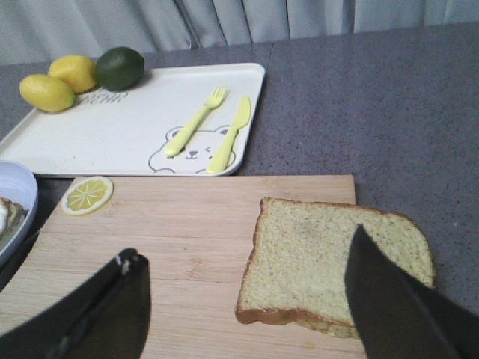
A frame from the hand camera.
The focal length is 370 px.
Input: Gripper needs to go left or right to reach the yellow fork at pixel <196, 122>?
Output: Left, I think.
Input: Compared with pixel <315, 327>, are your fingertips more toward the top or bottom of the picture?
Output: The fingertips are nearer the top of the picture than pixel <315, 327>.
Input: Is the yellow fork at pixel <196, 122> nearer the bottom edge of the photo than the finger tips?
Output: No.
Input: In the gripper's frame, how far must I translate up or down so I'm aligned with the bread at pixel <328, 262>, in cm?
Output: For the arm to point straight at the bread at pixel <328, 262>, its up/down shift in the end effector's frame is 10.3 cm down.
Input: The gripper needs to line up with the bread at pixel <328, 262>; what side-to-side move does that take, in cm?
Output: Something like 7.0 cm to the right.
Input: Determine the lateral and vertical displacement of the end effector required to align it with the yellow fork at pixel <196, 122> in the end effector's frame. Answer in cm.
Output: It's 6.2 cm to the left and 4.5 cm down in the gripper's frame.
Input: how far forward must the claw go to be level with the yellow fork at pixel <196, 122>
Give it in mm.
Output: Roughly 402 mm ahead of the tips.
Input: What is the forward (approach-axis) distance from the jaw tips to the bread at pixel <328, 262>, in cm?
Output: 15.7 cm.
